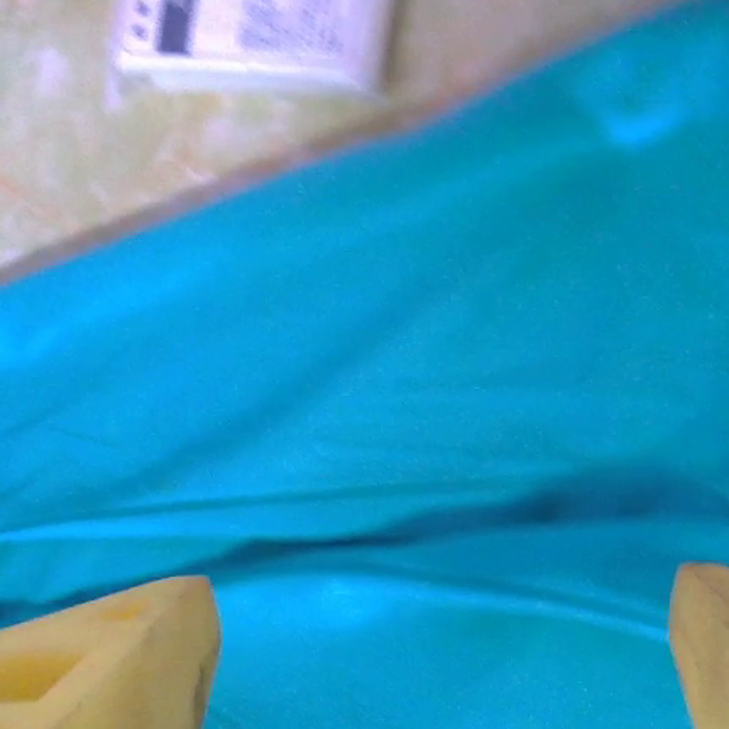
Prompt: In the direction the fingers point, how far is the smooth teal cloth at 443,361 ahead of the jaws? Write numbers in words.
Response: one hundred thirteen millimetres

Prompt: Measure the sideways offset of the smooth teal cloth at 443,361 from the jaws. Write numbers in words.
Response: right two millimetres

